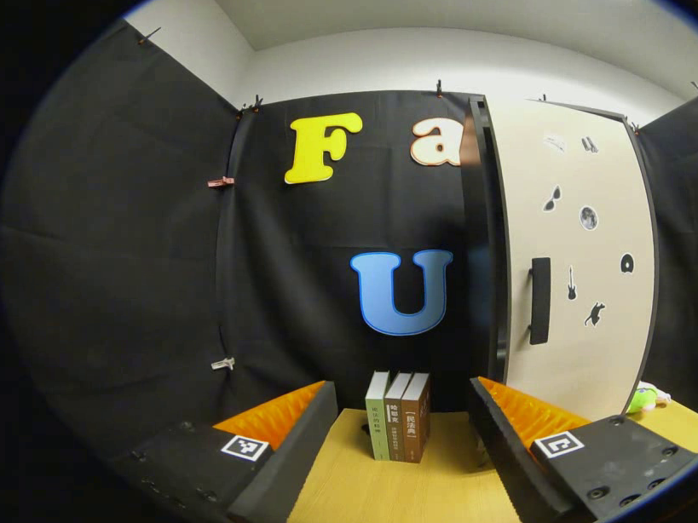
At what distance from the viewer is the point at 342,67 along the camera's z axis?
0.978 metres

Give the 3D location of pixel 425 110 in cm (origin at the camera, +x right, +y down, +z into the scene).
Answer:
(27.4, -67.7, 88.7)

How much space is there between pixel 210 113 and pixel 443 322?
1200 mm

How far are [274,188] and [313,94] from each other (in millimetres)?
547

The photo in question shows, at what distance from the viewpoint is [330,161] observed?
93.0 centimetres

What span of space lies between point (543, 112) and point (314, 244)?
79.5 centimetres

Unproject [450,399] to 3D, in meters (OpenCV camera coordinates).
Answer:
(0.342, 0.580, 0.823)

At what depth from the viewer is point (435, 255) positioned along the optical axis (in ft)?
2.837

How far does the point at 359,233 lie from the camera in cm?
90.9

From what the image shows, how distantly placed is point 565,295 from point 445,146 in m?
0.756

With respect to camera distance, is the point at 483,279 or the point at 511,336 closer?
the point at 511,336

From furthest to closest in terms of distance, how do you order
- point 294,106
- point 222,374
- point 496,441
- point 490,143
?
point 294,106 → point 222,374 → point 490,143 → point 496,441

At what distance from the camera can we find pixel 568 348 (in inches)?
13.78

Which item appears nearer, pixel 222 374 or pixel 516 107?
pixel 516 107

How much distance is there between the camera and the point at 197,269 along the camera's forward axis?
776 mm

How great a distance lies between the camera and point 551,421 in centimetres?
7.2

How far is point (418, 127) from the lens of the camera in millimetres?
890

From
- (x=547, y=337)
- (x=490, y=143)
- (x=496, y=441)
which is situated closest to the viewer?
(x=496, y=441)

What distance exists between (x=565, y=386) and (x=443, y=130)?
996 millimetres

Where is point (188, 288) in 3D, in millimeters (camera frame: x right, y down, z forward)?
(-496, 94, 730)

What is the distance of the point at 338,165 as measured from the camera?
925mm

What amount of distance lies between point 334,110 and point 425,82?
0.419m

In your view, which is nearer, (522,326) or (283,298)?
(522,326)
